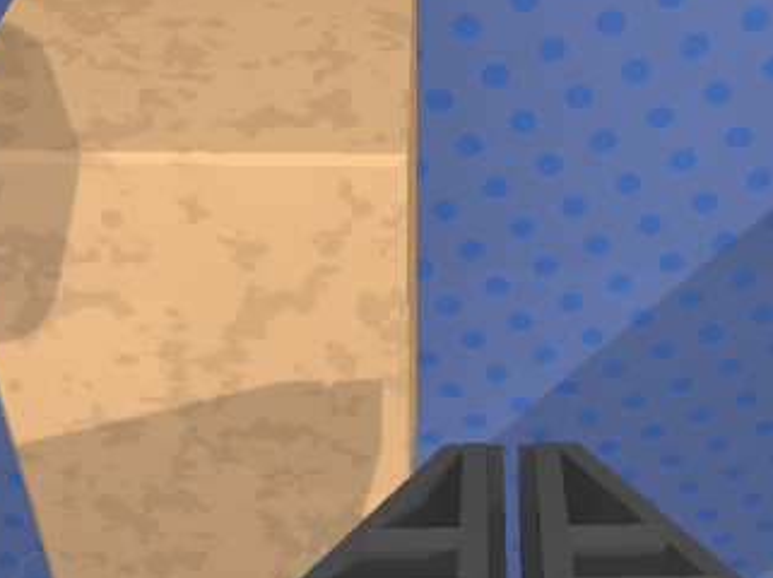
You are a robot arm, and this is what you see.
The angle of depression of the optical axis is 48°.
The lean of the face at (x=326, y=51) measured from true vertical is 0°.
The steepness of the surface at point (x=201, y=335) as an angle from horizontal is 0°.
